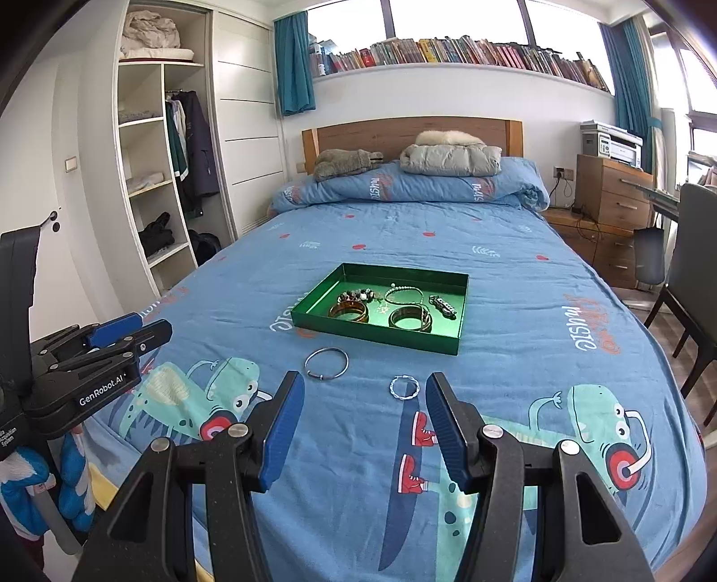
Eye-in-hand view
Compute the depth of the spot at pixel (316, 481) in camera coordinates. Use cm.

26.4 centimetres

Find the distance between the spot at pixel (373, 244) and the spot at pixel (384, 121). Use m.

1.309 metres

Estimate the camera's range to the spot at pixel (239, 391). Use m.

0.389 metres

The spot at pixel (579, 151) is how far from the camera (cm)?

129.3 centimetres

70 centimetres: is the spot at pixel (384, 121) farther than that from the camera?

yes

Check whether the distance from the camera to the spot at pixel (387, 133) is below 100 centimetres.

no

